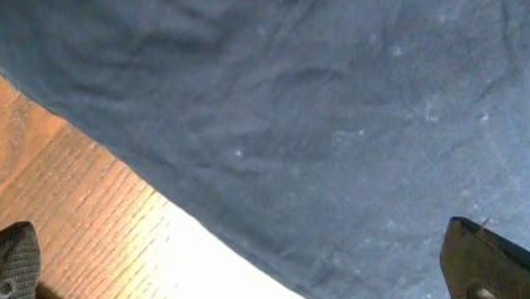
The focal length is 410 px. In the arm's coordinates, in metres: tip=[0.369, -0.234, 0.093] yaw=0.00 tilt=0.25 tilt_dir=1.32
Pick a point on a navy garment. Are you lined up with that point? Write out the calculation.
Navy garment: at (343, 48)
Where the gripper would land: (224, 141)
Error right in the picture ≈ 0.053 m
Error up in the picture ≈ 0.043 m
Picture right, in the arm's axes = (cos(yaw), sin(yaw)) = (cos(0.00), sin(0.00)) = (1.000, 0.000)
Picture up, in the arm's axes = (-sin(yaw), cos(yaw)) = (0.000, 1.000)
Move = error right * picture right + error up * picture up = 0.053 * (1.000, 0.000) + 0.043 * (0.000, 1.000) = (0.053, 0.043) m
Goal = tip + move = (0.369, -0.234) + (0.053, 0.043) = (0.422, -0.191) m
Length of the move = sqrt(0.053^2 + 0.043^2) = 0.068 m
Lined up (within 0.02 m)? 0.068 >= 0.02, so no
